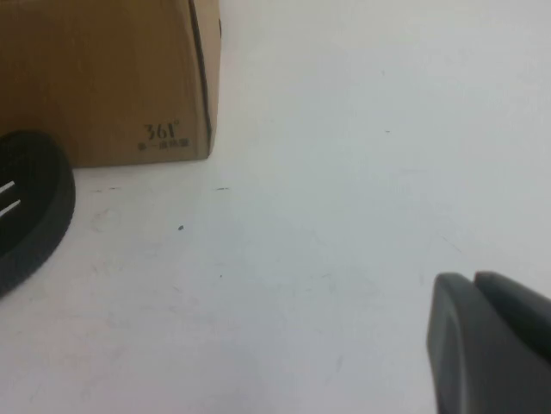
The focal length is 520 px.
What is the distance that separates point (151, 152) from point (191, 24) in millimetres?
103

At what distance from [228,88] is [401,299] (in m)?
0.28

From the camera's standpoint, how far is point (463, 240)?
0.32 meters

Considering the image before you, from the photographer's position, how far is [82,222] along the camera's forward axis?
34.3cm

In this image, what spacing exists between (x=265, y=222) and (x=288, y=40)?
0.954 feet

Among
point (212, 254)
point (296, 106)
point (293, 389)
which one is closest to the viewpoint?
point (293, 389)

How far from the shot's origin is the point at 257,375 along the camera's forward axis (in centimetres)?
25.4

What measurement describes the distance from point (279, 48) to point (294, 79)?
72mm

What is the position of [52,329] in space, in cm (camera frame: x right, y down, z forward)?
(-11.5, 6.2, 27.9)

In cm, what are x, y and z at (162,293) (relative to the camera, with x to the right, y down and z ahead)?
(-6.0, 4.6, 29.5)

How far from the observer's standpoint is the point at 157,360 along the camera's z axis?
26.2 cm

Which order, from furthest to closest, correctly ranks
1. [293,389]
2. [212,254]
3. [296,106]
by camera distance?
[296,106], [212,254], [293,389]

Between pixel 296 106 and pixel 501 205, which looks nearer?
pixel 501 205

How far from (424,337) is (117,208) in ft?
0.69

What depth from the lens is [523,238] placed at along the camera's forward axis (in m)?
0.32

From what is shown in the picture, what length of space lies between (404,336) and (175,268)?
13.6cm

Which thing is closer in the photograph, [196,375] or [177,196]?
[196,375]

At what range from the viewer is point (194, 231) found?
33.4 centimetres

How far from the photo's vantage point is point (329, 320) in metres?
0.28

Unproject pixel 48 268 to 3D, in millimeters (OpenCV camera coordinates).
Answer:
(-132, 33, 313)

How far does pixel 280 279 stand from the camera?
0.30 m

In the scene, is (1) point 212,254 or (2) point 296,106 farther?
(2) point 296,106

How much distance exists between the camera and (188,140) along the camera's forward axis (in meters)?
0.37
